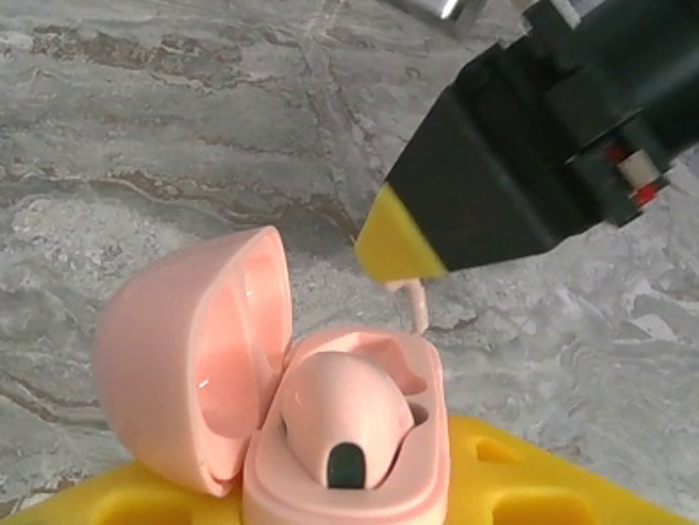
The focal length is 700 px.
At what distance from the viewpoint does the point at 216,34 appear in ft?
1.356

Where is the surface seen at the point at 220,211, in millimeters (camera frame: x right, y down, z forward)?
(-62, -25, 332)

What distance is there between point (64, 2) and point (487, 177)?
0.277 metres

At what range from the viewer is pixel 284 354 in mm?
93

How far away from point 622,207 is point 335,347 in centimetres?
13.6

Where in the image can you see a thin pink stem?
(416,303)

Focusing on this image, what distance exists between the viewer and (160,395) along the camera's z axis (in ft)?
0.205

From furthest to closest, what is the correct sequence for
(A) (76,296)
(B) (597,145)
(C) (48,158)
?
(C) (48,158) > (A) (76,296) > (B) (597,145)

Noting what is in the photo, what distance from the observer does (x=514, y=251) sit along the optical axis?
21.5 centimetres

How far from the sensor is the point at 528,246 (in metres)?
0.214

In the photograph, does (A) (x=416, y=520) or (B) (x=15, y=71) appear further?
(B) (x=15, y=71)

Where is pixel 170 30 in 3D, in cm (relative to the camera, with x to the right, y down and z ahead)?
(-10.5, -13.6, 39.5)

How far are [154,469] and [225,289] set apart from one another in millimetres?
20

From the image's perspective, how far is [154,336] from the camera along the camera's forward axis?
0.210 feet

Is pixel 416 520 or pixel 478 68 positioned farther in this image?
pixel 478 68

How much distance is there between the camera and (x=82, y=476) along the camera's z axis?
23.4 centimetres

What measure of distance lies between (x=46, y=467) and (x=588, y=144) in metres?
0.198

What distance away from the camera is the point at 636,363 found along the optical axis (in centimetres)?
41.2

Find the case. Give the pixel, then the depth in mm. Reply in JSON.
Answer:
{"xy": [349, 495], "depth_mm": 64}
